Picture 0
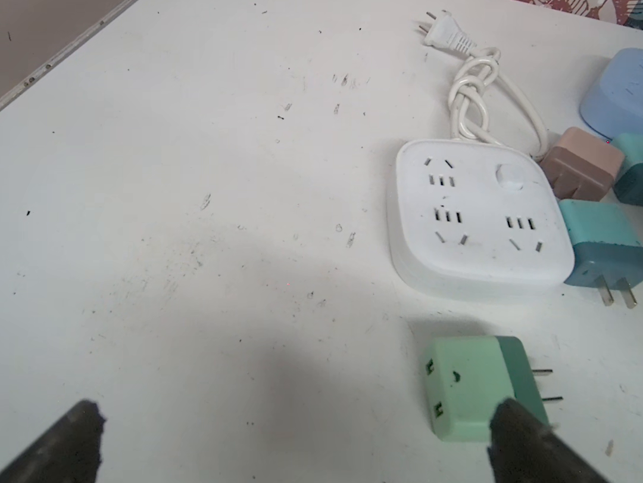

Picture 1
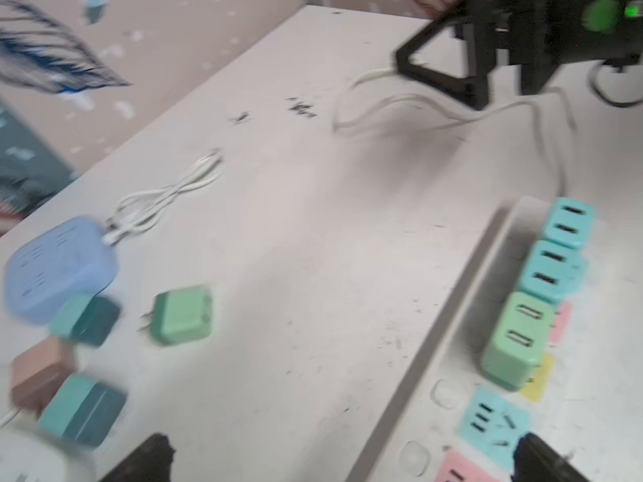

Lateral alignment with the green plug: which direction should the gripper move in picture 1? left
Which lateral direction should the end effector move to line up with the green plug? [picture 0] right
